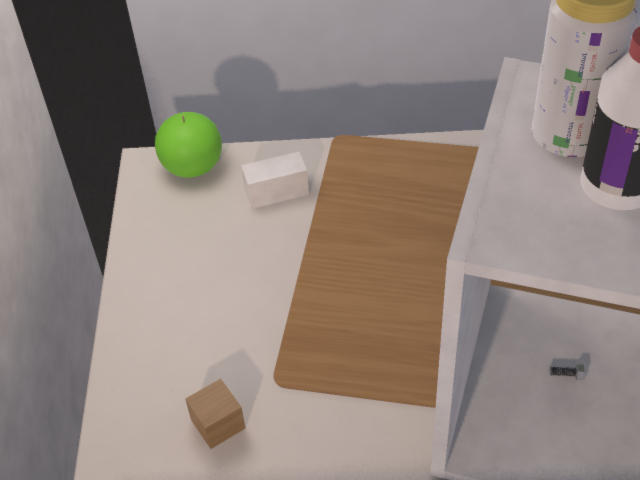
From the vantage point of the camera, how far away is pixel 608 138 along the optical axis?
2.373ft

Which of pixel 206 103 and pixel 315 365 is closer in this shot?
pixel 315 365

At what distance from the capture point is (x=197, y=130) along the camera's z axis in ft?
4.044

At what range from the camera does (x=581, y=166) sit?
79.8 centimetres

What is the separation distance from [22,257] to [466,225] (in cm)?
59.8

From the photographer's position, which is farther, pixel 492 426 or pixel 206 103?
pixel 206 103

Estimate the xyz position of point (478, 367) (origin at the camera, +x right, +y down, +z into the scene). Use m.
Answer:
(0.166, 0.134, 1.055)

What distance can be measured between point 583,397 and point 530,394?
53 mm

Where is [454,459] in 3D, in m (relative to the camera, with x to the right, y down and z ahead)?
(0.132, 0.215, 0.986)

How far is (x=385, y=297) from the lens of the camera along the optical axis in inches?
44.81

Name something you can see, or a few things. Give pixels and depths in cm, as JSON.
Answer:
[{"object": "block", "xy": [215, 413], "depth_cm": 100.3}]

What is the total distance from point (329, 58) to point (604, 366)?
70.2 cm

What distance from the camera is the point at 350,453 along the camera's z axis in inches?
39.91

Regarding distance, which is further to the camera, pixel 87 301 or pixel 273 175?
pixel 87 301

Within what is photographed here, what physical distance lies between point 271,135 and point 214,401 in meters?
0.730

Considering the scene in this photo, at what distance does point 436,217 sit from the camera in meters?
1.215

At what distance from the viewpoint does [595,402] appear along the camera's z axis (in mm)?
1021

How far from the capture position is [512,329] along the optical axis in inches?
42.71
